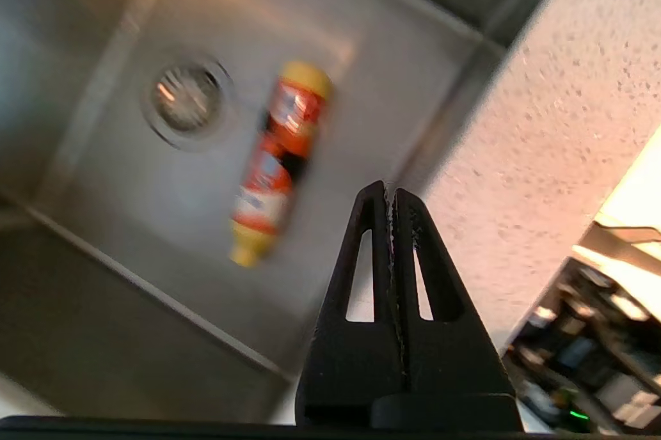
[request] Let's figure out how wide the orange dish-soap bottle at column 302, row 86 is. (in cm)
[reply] 5.6 cm wide.
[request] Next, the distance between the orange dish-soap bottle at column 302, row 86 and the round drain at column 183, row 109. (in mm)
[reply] roughly 162 mm
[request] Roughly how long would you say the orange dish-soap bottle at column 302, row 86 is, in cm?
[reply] Around 23.3 cm, longest side.
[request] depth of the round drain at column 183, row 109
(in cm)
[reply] Around 49.4 cm.
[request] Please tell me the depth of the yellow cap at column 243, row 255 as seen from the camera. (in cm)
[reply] Roughly 46.8 cm from the viewpoint.
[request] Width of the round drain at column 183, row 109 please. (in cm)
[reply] Maybe 9.3 cm.
